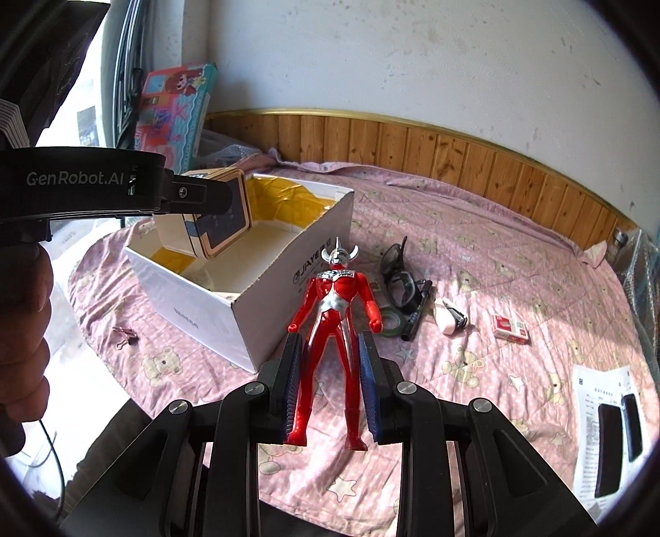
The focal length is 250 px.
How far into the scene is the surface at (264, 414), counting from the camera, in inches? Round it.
3 inches
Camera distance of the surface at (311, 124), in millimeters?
756 millimeters
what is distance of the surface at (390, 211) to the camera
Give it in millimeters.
627 millimeters
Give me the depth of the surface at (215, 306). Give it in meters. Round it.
0.22 meters
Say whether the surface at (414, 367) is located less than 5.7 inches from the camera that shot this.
Nope
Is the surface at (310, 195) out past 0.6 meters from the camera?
Nope
